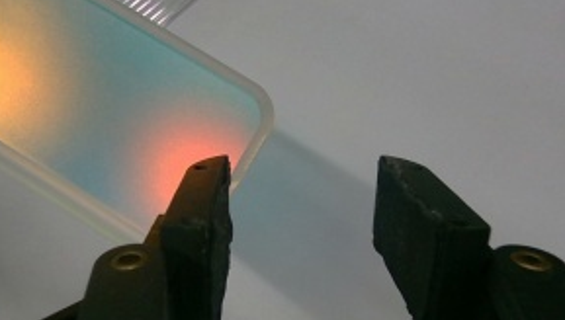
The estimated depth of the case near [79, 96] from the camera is 15 cm.
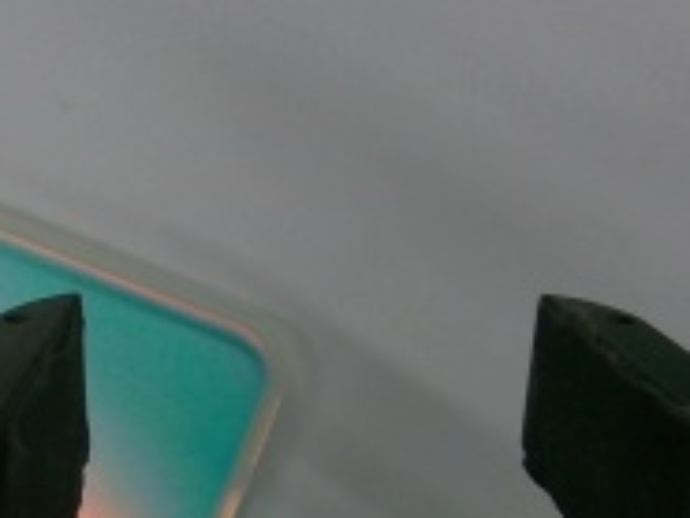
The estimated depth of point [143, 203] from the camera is 16 cm.
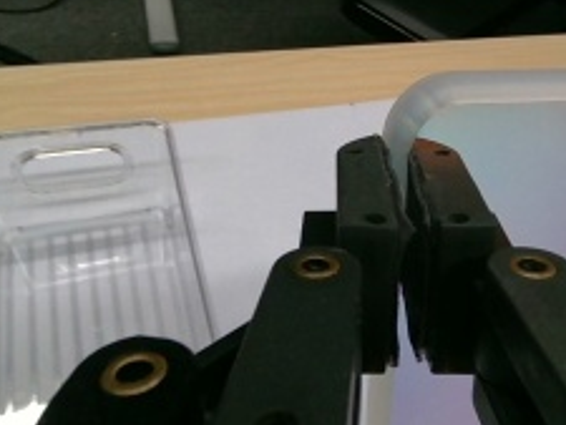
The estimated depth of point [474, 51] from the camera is 53 cm.
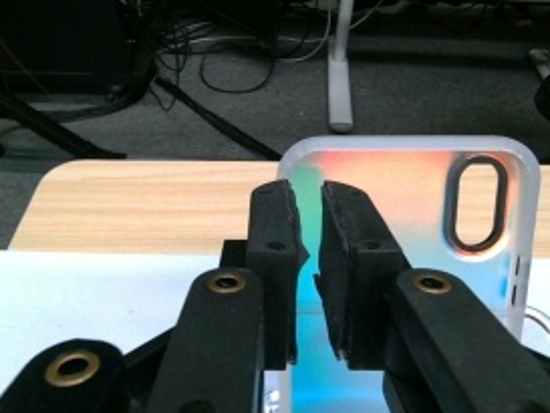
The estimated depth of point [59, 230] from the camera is 27 cm.
